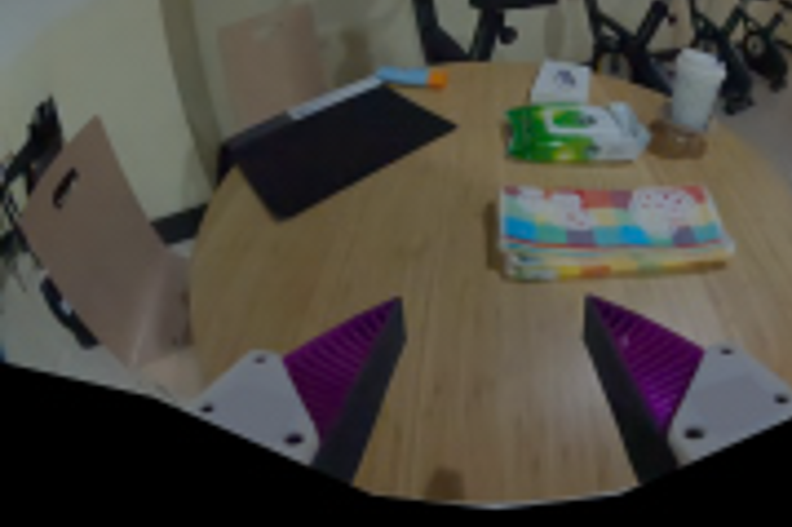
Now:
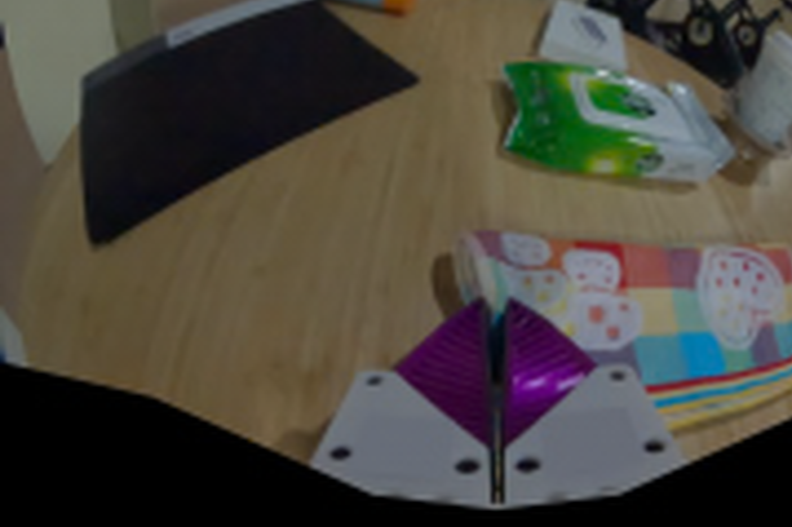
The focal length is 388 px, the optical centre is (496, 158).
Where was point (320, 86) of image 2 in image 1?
[402, 135]
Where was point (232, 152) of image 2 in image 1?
[361, 170]
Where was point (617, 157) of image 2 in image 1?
[570, 150]
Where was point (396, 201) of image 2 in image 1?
[452, 183]
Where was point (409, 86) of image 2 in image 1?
[452, 129]
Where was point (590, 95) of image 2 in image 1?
[553, 119]
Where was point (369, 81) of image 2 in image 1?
[429, 130]
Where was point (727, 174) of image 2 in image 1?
[658, 153]
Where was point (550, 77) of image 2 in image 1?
[532, 113]
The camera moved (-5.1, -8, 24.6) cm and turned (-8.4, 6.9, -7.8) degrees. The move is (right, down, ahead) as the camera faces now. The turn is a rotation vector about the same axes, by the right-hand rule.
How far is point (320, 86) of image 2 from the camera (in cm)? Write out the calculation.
Same point in image 1: (402, 135)
Lens distortion: too large to triangulate
Depth ≈ 30.4 cm
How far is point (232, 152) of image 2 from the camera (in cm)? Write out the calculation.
Same point in image 1: (361, 170)
Lens distortion: too large to triangulate
Depth ≈ 22.9 cm
